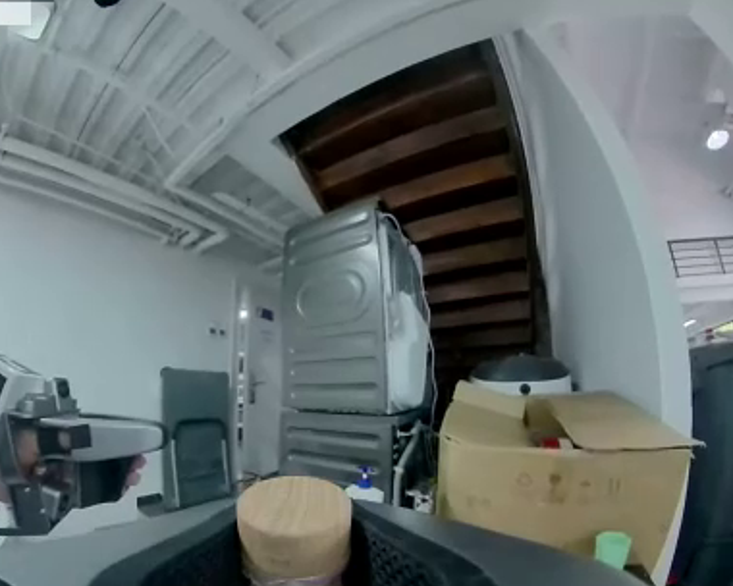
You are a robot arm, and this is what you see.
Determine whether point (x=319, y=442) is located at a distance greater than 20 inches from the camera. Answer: yep
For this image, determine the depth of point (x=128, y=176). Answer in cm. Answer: 180.1 centimetres
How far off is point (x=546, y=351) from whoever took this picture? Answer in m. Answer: 2.291 metres
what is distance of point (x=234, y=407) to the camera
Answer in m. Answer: 2.274 metres
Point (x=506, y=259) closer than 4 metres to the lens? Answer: yep
